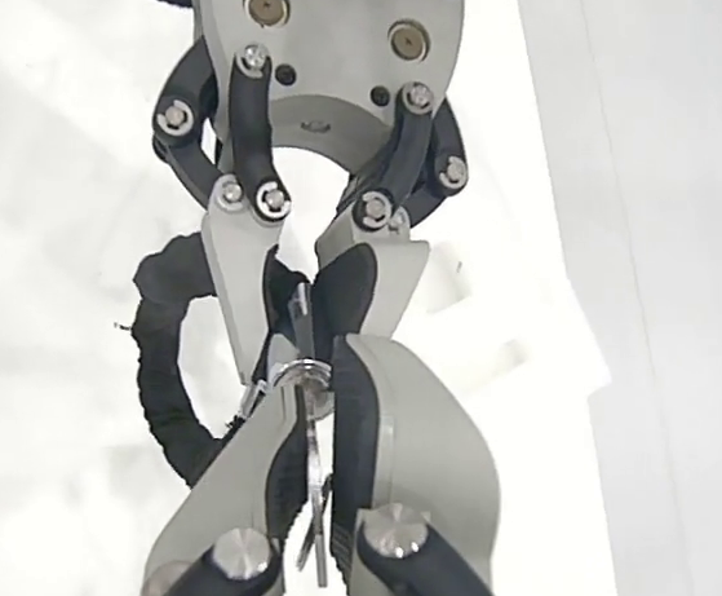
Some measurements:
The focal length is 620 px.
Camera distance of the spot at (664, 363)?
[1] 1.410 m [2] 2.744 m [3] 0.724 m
[1] 1.410 m
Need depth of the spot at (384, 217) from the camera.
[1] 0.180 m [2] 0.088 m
[1] 0.180 m
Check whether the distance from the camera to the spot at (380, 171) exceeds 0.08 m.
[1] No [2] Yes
[2] Yes
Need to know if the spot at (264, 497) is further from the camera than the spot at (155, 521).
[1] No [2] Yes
[1] No
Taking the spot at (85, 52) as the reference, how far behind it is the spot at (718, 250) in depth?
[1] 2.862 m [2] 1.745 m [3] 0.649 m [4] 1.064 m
[4] 1.064 m
